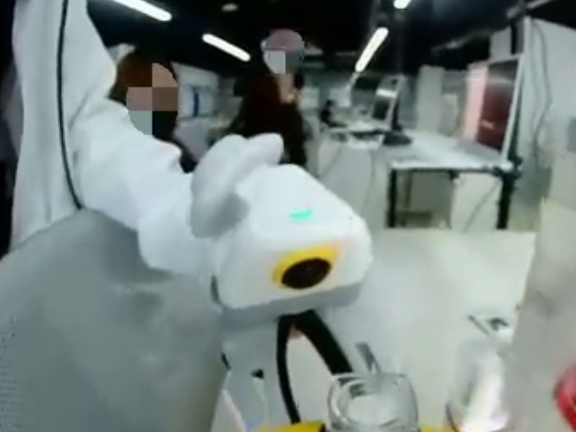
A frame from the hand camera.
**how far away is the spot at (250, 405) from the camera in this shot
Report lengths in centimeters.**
Roughly 16.2 cm.

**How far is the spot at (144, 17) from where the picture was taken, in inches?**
Close to 157.9 in.

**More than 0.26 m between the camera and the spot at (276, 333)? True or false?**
False.

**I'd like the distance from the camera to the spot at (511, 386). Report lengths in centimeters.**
Depth: 12.3 cm.

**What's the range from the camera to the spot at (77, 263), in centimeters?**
Somewhere near 26.1 cm.

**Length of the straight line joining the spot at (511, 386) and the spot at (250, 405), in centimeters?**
Estimated: 12.6 cm.

